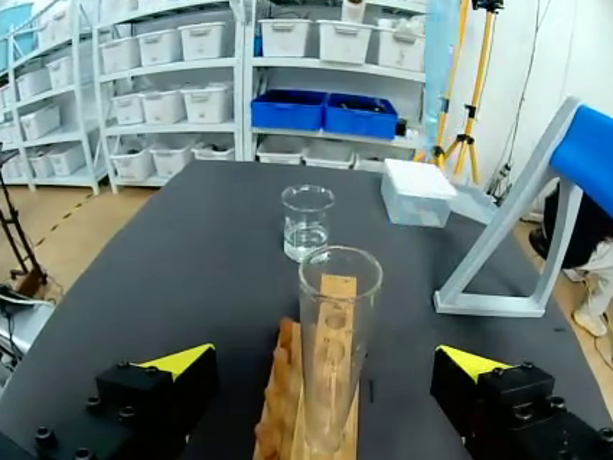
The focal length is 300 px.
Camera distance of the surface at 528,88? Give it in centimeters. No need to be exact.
176 centimeters

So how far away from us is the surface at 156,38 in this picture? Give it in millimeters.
1503 millimeters

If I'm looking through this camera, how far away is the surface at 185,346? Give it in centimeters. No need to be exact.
28 centimeters

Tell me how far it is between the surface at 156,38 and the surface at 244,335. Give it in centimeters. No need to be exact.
203 centimeters

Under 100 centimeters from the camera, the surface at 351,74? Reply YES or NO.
NO

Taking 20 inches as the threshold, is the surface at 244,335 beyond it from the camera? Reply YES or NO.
NO

